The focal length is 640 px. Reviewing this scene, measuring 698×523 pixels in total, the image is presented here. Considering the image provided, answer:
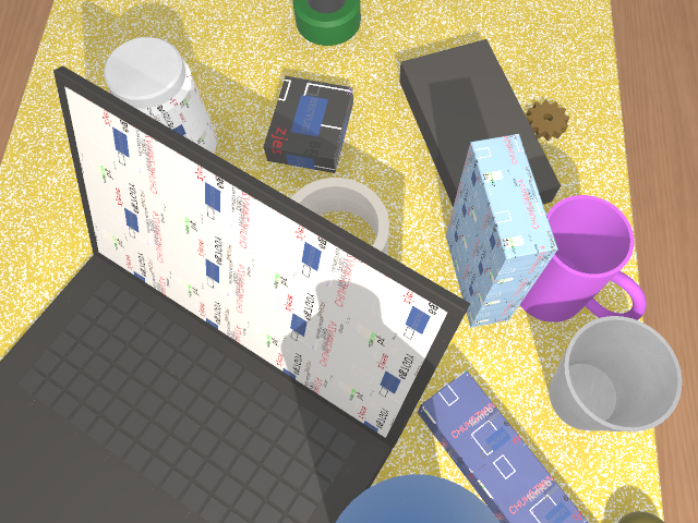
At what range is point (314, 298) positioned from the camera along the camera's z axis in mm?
439

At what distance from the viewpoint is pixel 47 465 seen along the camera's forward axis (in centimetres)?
51.8

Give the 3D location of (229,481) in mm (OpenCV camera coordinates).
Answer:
(-94, 173, 507)

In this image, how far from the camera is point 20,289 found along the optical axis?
23.16 inches

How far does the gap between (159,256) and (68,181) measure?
17.6 cm

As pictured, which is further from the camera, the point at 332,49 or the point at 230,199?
the point at 332,49

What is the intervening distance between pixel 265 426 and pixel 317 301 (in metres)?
0.143

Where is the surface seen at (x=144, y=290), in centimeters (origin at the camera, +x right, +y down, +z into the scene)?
(-18.0, 2.5, 57.1)

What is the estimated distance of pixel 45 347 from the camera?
555 millimetres

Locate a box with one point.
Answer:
(309,124)

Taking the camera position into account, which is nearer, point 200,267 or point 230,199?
point 230,199

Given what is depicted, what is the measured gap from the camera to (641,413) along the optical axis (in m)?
0.473

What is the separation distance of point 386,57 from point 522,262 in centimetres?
34.1

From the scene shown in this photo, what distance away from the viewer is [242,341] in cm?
53.6

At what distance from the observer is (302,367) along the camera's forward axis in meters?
0.509

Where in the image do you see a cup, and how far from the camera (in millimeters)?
[616, 377], 526 millimeters

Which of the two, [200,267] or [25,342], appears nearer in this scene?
[200,267]

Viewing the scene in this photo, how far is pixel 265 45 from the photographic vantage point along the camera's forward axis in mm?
686

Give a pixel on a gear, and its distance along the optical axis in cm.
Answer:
(553,118), 62.9 cm

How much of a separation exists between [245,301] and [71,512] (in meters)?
0.213
